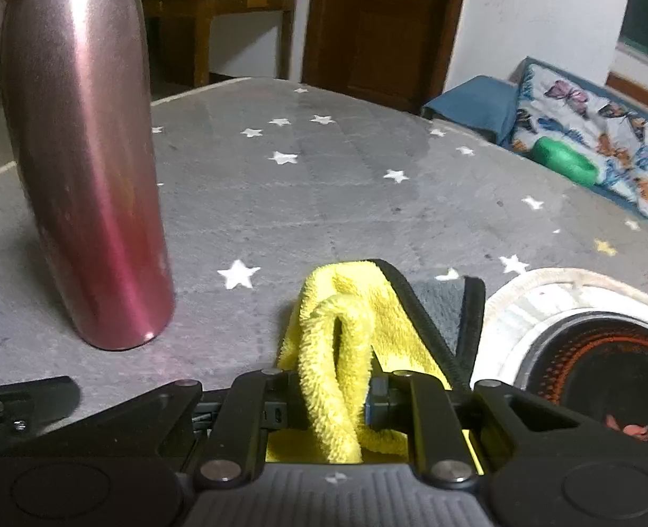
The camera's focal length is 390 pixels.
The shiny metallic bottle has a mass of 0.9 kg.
### Camera-wise, the surface at (631, 237) or the yellow cloth at (335, 333), which is closer? Answer in a sentence.
That would be the yellow cloth at (335, 333).

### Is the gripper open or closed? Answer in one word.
Closed

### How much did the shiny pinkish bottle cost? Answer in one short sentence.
I can't tell the bottle's price from the photo.

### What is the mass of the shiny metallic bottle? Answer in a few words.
0.9 kg

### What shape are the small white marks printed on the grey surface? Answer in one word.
Stars

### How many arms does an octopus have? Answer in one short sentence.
An octopus has eight arms.

### So is the surface at (467, 126) further from the camera than 80 cm, would you say?
Yes.

